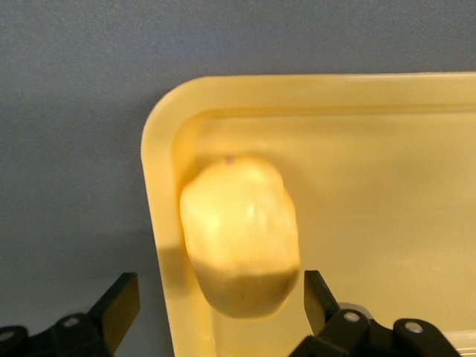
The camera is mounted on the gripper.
[INFO] sideways offset of the tray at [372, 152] from fingertips: Right 9cm
[INFO] depth reading for the tray: 17cm
